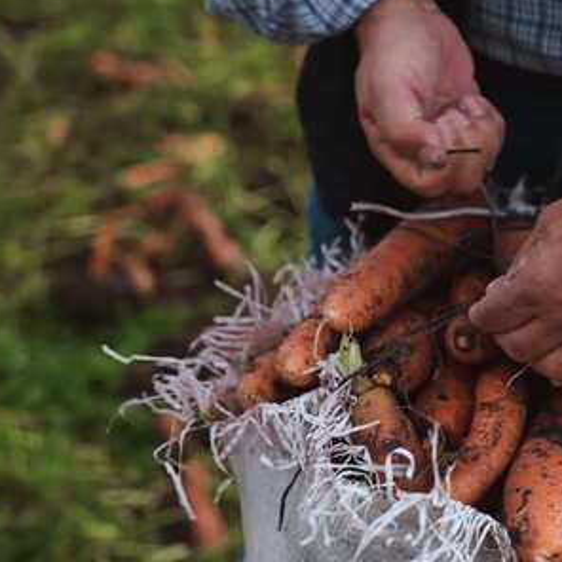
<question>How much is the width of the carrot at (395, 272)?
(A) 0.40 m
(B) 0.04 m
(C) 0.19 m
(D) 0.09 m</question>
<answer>(B)</answer>
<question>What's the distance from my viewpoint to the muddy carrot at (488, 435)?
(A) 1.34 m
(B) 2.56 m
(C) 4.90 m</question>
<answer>(A)</answer>
